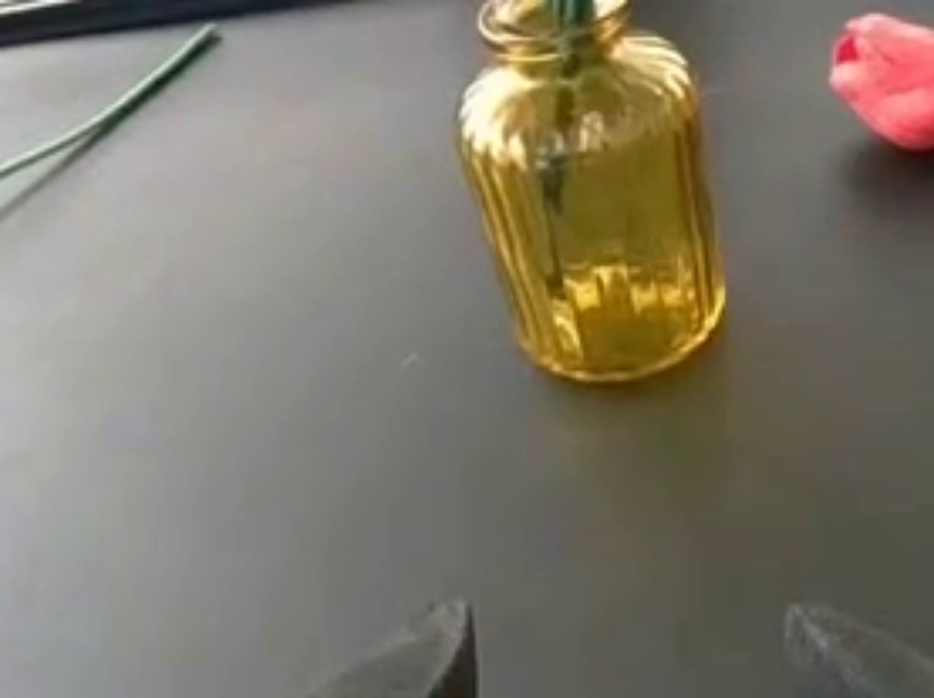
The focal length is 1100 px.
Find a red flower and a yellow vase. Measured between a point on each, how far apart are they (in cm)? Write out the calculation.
Red flower: pixel (898, 59), depth ≈ 32.2 cm
Yellow vase: pixel (585, 102), depth ≈ 25.0 cm
Gap across the image ≈ 10.3 cm
Depth gap = 32.2 - 25.0 = 7.2 cm
Total distance = √(gap across the image² + depth gap²) = √(10.3² + 7.2²) = 12.6 cm
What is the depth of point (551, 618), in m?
0.257
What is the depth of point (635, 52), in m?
0.255
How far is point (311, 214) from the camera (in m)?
0.390
